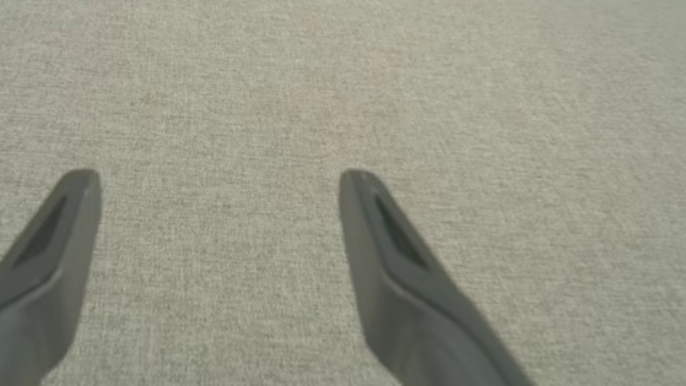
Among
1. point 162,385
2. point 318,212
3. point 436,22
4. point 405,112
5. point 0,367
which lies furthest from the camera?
point 436,22

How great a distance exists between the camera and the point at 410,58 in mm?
298

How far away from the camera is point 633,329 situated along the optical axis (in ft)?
0.707

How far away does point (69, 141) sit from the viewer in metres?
0.198

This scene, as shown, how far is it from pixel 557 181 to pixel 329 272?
11.1cm

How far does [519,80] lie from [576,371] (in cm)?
15.5

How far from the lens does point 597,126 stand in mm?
296

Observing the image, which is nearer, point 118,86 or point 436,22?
point 118,86

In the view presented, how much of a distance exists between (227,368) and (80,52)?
0.152 meters

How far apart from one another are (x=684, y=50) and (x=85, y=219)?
0.393 metres

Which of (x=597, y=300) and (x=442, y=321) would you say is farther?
(x=597, y=300)

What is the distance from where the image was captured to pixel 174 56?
0.250 m

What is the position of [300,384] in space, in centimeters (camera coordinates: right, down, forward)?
(-1.2, 5.2, 16.7)

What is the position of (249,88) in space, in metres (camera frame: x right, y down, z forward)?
(-0.038, -0.043, 0.247)

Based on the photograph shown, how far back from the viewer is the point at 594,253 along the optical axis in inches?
9.24

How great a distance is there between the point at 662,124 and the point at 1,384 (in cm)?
31.5

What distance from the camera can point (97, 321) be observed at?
15.8 cm

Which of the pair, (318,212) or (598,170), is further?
(598,170)

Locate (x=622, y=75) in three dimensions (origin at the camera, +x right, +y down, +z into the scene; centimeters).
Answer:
(14.1, -6.1, 34.1)

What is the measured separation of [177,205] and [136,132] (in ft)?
0.123

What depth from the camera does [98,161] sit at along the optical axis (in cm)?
19.6

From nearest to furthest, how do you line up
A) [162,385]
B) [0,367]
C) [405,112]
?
[0,367] < [162,385] < [405,112]

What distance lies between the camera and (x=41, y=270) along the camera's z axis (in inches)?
3.08
